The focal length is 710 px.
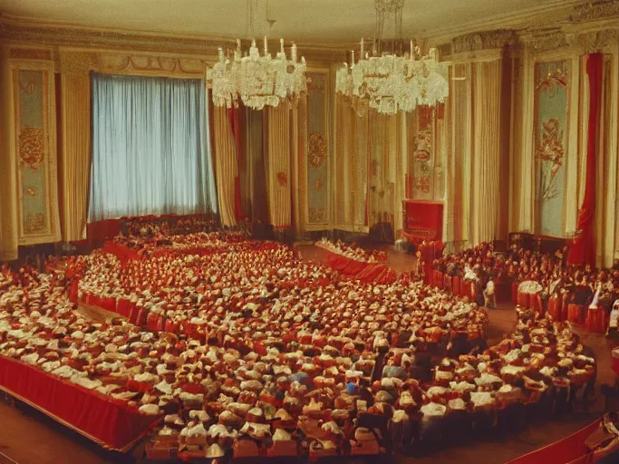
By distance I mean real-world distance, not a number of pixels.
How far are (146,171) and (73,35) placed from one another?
4.67m

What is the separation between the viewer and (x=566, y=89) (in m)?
16.5

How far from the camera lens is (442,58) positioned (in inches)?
753

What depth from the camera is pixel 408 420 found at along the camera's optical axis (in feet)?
26.5

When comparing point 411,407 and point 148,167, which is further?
point 148,167

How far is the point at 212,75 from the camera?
13399 millimetres

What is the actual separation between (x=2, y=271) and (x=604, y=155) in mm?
13296

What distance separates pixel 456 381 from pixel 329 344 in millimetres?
2253

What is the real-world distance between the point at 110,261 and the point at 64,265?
1.09 m

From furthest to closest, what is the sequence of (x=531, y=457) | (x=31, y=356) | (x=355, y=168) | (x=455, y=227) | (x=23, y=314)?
(x=355, y=168) > (x=455, y=227) > (x=23, y=314) > (x=31, y=356) > (x=531, y=457)

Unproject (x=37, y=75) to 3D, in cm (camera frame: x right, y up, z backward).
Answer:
(-708, 407, -1855)

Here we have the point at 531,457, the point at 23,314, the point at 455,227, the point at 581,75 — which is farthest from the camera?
the point at 455,227

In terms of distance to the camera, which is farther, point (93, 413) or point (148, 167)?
point (148, 167)

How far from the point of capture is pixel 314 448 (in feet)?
24.9

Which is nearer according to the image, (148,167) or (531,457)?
(531,457)

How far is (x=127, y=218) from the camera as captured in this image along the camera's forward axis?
20925mm

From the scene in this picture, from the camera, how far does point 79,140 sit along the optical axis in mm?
19605

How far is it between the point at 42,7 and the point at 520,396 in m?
14.0

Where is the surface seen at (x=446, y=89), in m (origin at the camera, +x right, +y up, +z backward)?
(2.47, 2.58, -12.92)

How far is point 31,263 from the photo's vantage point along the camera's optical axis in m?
17.7

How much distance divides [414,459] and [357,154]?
49.9ft

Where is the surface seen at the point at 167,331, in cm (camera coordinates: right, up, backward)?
(-242, -168, -1211)

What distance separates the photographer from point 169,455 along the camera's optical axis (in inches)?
300
